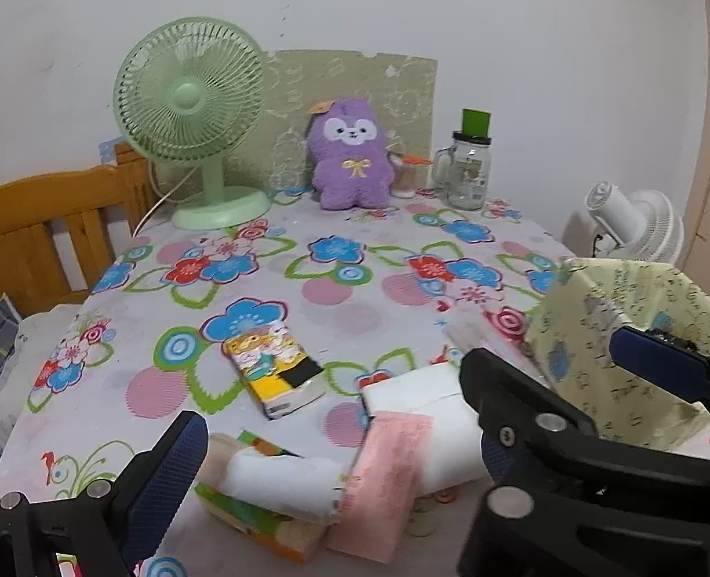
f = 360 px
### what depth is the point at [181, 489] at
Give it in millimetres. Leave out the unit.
82

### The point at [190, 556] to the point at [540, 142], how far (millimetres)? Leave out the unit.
944

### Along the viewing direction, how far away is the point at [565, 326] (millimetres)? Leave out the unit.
245

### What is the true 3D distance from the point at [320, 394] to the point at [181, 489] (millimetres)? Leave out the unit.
175

